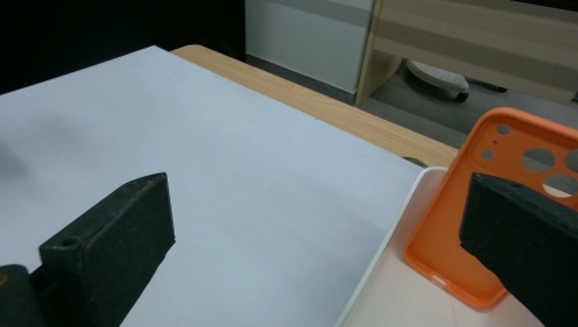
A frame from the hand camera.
Prompt: how far behind point column 473, row 267, depth-wise, is point column 228, row 245?
[1] 0.011 m [2] 0.022 m [3] 0.092 m [4] 0.045 m
Response: [4] 0.045 m

Prompt: point column 329, row 307 or point column 252, row 198 nearer to camera
[1] point column 329, row 307 [2] point column 252, row 198
Response: [1] point column 329, row 307

Prompt: Tell me the distance between the camera and point column 342, row 185.
[1] 0.339 m [2] 0.732 m [3] 1.582 m
Response: [1] 0.339 m

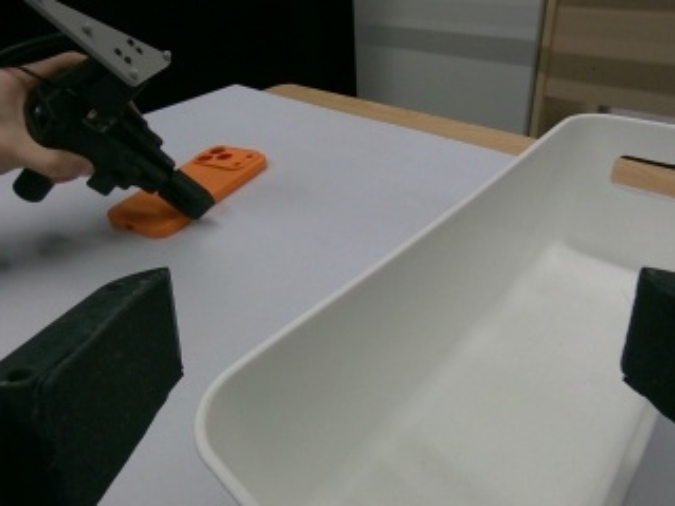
Prompt: how far behind point column 197, row 289, depth-wise, is point column 336, row 182?
[1] 0.110 m [2] 0.068 m
Response: [1] 0.110 m

Prompt: point column 243, row 270 or point column 247, row 454 nearer to camera
[1] point column 243, row 270 [2] point column 247, row 454
Response: [2] point column 247, row 454

Prompt: Tell me the distance between the camera and point column 534, row 315.
[1] 0.527 m [2] 0.131 m [3] 0.263 m
Response: [3] 0.263 m

